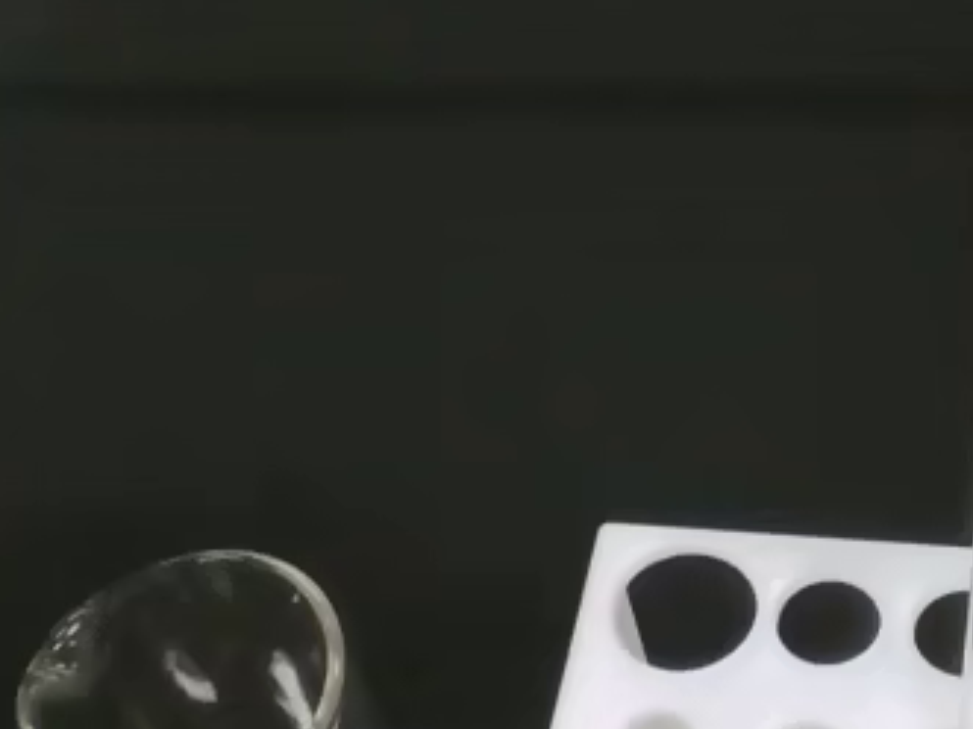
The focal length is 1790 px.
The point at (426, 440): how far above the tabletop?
0.0 centimetres.
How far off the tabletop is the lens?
40.7 centimetres.
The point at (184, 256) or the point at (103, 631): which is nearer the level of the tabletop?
The point at (184, 256).
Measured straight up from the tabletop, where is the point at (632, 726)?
8.6 centimetres.
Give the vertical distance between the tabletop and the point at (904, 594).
8.8 centimetres.
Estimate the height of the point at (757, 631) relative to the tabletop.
8.8 centimetres.
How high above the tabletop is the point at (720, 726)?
8.7 centimetres.
